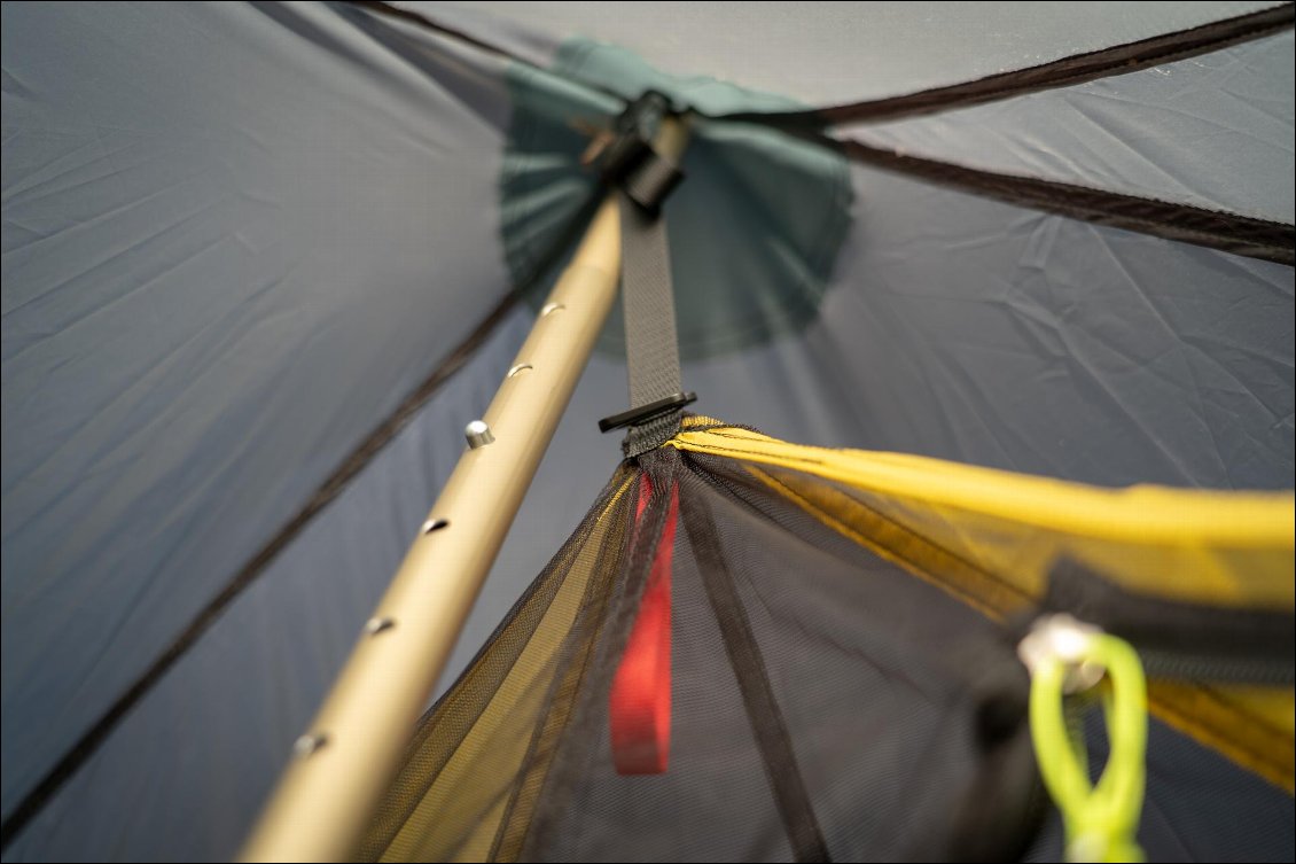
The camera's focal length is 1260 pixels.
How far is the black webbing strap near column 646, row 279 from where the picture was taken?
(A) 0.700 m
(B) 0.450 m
B
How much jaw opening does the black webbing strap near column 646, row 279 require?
0.017 m
